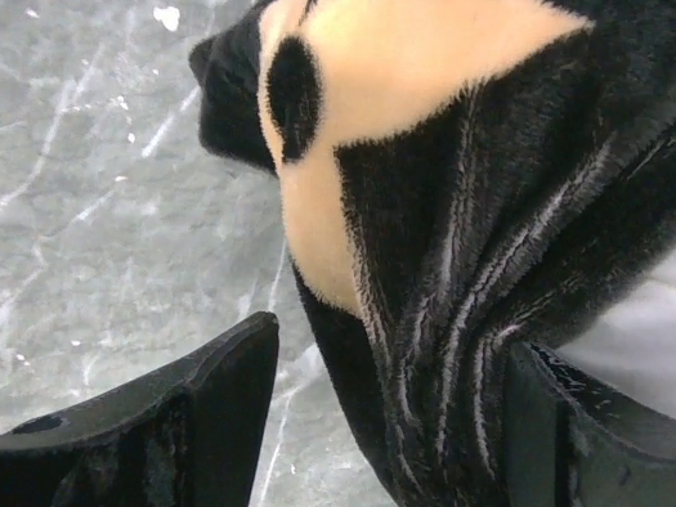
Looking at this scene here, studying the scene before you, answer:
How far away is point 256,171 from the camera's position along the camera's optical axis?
0.286m

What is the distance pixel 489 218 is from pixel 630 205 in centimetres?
3.4

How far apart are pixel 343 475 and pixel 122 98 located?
21.9 centimetres

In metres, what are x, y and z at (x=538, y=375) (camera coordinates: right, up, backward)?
(0.036, -0.022, -0.096)

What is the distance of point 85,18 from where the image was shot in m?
0.286

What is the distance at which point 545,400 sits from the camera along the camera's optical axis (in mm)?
88

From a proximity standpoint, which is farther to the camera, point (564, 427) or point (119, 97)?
point (119, 97)

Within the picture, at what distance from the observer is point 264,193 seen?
0.939 ft

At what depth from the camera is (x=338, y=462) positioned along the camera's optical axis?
0.942 ft

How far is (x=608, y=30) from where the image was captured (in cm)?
11.8

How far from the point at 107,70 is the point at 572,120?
0.793 ft

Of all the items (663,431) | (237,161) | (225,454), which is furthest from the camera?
(237,161)

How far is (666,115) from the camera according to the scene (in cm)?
11.9

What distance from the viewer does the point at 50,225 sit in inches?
11.34

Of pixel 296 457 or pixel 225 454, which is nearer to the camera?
pixel 225 454

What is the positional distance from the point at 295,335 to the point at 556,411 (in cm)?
21.3

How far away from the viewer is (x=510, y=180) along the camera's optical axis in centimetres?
12.3

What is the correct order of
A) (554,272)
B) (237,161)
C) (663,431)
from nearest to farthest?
1. (663,431)
2. (554,272)
3. (237,161)

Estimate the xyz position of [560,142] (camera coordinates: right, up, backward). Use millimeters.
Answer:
(50, 25, -120)

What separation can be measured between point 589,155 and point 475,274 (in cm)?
3.7

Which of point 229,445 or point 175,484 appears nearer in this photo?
point 175,484

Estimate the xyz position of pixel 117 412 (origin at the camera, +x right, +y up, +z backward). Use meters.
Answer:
(-0.032, -0.023, -0.086)

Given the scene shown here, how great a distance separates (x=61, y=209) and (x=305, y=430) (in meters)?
0.163
